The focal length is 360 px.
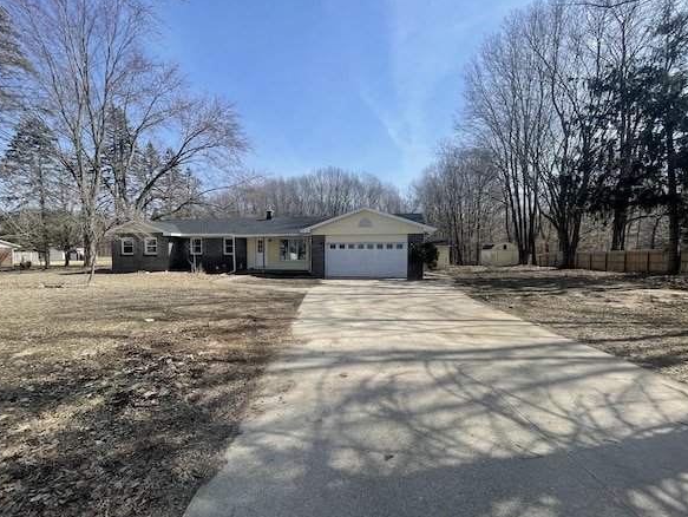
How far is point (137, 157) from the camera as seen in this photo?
26.9 m

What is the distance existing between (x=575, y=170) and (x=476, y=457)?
24.5 m

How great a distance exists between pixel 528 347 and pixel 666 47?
17701mm

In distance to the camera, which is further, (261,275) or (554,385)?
(261,275)

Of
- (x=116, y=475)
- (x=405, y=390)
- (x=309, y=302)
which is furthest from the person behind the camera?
(x=309, y=302)

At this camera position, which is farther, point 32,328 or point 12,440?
point 32,328

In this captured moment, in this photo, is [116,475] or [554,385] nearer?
[116,475]

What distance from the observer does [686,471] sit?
257cm

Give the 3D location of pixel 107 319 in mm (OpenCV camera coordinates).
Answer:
(-4776, 1233, 7253)

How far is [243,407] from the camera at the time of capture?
11.9ft

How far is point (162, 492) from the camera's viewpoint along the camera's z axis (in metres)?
2.29

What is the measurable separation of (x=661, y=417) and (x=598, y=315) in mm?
6036

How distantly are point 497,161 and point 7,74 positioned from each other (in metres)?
31.9

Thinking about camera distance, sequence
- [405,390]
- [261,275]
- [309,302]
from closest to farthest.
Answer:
[405,390]
[309,302]
[261,275]

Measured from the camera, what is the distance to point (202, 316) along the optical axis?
799 centimetres

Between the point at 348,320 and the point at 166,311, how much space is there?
14.4 ft

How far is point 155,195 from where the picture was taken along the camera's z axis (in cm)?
2534

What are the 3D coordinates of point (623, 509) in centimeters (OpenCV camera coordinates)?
(168, 151, 218)

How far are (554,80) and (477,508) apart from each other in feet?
95.8

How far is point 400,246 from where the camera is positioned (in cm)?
1908

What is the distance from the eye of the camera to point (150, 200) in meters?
26.4

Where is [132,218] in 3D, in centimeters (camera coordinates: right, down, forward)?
(-973, -181, 1656)

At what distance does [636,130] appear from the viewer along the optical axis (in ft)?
60.9
